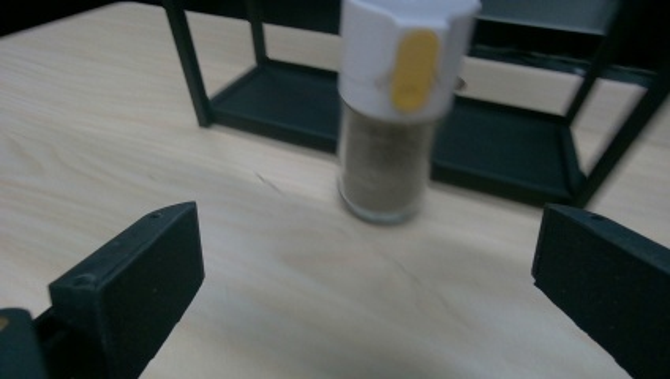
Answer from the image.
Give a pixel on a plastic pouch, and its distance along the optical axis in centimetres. No plastic pouch in view, so I can't say.
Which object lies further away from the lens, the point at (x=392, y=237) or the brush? I don't see the brush anywhere in the frame.
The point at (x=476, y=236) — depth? approximately 19.6 cm
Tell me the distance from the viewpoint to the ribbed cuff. I can't spot any ribbed cuff.
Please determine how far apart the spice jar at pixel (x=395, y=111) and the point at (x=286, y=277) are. approximately 9.8 cm
